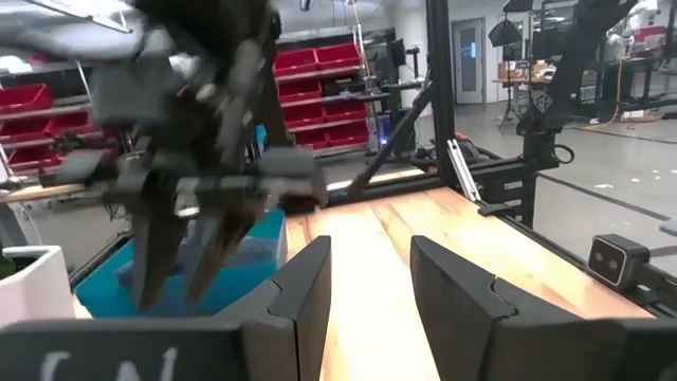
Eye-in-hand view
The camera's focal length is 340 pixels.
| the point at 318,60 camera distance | 191 in |
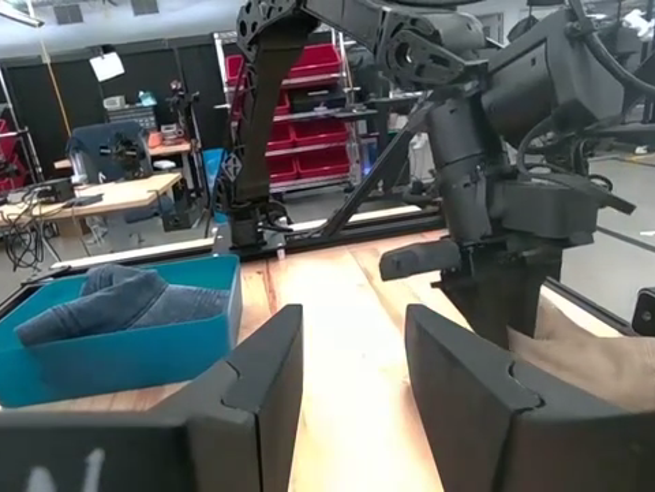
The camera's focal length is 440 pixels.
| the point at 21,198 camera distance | 85 in |
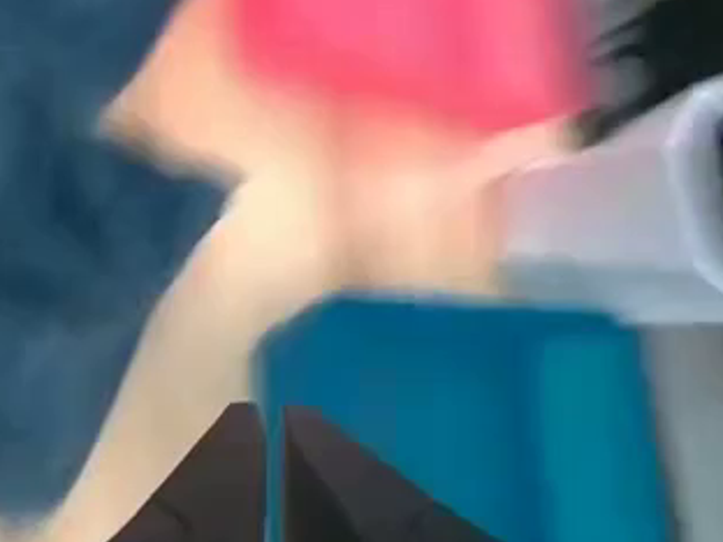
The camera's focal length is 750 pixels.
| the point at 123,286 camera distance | 11 in |
